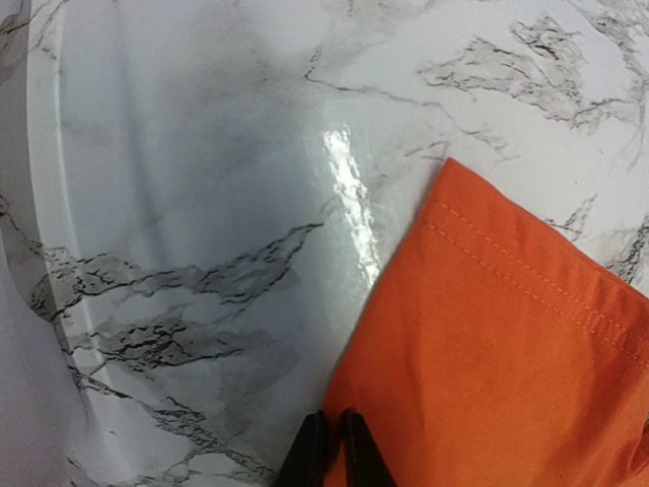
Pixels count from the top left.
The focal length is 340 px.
The distance between the lens and the surface at (51, 187) is 0.082 m.
The z-distance from the camera to the surface at (90, 135) is 0.081 m.
The range from the camera to the surface at (569, 463) is 0.102 m.
The surface at (385, 215) has a depth from the camera of 0.090 m.
Relative to the camera, the surface at (114, 183) sits at a depth of 0.084 m.
The camera is separated from the surface at (326, 138) by 0.087 m.
The surface at (338, 43) has a depth from the camera of 0.084 m.
